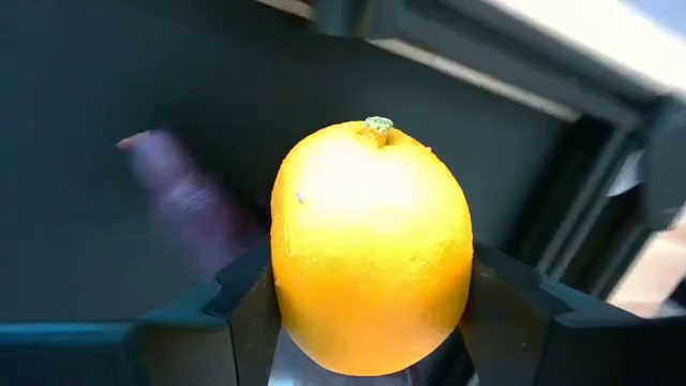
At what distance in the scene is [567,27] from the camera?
0.487ft

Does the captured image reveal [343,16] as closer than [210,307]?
No

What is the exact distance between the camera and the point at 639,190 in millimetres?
178

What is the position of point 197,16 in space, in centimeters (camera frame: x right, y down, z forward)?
(-4.5, -5.5, 10.8)

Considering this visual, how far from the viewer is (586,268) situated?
20.5cm

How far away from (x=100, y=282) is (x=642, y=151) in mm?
245

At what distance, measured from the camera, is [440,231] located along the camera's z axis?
76 mm

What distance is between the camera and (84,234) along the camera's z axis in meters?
0.123

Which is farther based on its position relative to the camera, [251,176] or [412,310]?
[251,176]

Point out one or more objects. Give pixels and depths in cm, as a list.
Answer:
- purple eggplant (182, 203): 11.2 cm
- orange fruit (370, 247): 7.2 cm

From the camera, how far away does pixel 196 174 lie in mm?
116

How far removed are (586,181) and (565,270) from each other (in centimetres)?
5.8

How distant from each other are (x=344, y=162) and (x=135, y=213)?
0.295 ft

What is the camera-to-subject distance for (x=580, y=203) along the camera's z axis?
17.5cm

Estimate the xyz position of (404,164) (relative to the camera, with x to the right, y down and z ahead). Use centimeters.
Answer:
(1.4, -0.7, 7.9)

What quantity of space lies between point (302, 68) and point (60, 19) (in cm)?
7.0

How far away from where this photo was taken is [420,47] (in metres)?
0.116

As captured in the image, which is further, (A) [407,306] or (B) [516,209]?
(B) [516,209]
